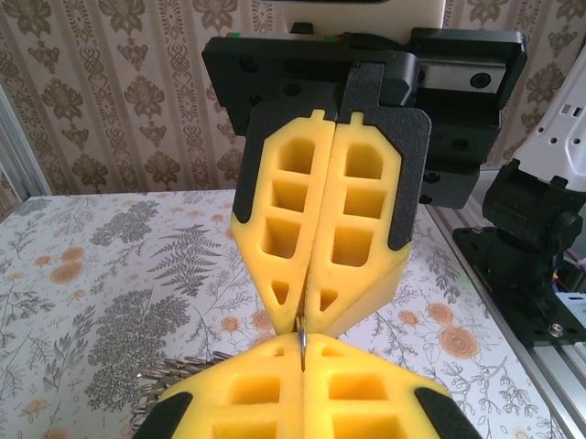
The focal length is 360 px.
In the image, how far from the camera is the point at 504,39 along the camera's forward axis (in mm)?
106

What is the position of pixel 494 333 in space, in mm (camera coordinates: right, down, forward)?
(216, 123, 385)

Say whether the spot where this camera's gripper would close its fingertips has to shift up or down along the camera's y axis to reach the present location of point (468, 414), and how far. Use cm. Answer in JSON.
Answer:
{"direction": "down", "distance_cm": 13.9}

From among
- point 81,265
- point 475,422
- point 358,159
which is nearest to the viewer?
point 358,159

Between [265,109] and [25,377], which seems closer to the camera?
[265,109]

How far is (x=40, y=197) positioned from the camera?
651 millimetres

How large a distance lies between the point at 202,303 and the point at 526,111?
66.3 cm

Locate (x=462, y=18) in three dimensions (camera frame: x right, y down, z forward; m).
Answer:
(0.269, -0.325, 0.569)

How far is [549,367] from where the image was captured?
1.154ft

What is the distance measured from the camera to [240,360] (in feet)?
0.25

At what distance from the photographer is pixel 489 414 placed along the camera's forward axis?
0.31 m

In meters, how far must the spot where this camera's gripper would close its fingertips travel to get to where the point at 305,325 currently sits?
0.007

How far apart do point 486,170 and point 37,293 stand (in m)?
0.77

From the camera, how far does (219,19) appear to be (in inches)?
21.72

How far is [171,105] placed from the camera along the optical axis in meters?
0.62

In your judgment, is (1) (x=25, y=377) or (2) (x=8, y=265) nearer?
(1) (x=25, y=377)

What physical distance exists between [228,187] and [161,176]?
0.431 ft

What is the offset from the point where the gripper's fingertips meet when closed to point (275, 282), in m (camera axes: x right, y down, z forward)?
(-0.008, -0.017, 0.005)

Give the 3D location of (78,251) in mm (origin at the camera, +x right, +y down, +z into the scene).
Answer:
(-318, 47, 516)

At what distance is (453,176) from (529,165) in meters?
0.29

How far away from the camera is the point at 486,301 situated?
42.4 centimetres

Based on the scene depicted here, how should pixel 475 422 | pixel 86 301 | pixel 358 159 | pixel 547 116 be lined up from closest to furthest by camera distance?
pixel 358 159 < pixel 475 422 < pixel 547 116 < pixel 86 301

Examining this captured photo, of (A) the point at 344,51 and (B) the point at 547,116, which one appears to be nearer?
(A) the point at 344,51

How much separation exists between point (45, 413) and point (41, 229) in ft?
1.13

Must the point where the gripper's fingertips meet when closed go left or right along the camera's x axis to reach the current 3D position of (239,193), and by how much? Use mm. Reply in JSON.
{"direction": "left", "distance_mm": 19}

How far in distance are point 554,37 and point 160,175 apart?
739mm

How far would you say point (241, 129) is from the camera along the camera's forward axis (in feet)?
0.48
